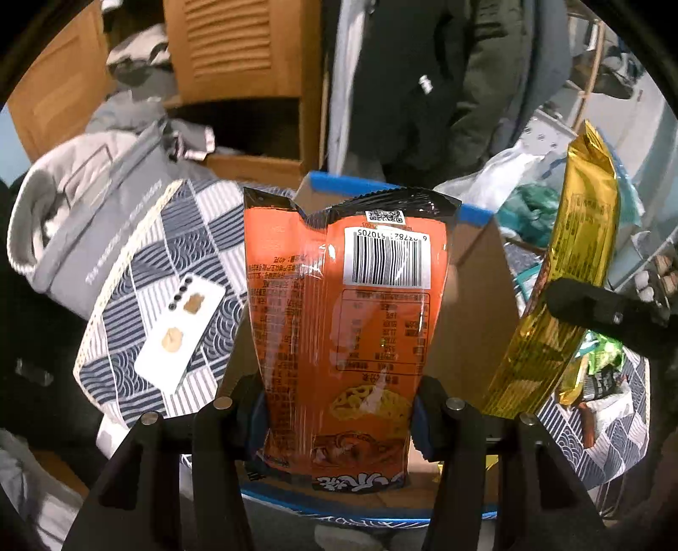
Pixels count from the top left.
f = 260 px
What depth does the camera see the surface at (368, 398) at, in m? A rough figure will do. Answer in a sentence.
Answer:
The distance from the camera to the surface at (368, 398) is 0.09 meters.
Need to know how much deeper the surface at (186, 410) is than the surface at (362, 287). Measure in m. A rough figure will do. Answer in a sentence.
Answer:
The surface at (186, 410) is more remote from the camera than the surface at (362, 287) by 0.15 meters.
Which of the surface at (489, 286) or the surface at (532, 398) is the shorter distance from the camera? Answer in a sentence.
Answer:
For the surface at (489, 286) versus the surface at (532, 398), closer to the camera is the surface at (532, 398).
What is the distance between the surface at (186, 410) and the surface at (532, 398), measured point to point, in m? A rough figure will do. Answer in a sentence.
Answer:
The real-world distance between the surface at (186, 410) and the surface at (532, 398) is approximately 0.33 meters.
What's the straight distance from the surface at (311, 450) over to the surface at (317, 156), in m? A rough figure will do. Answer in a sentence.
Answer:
The surface at (311, 450) and the surface at (317, 156) sit about 0.75 meters from each other.
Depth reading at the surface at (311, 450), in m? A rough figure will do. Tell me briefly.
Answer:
The surface at (311, 450) sits 0.09 meters from the camera.
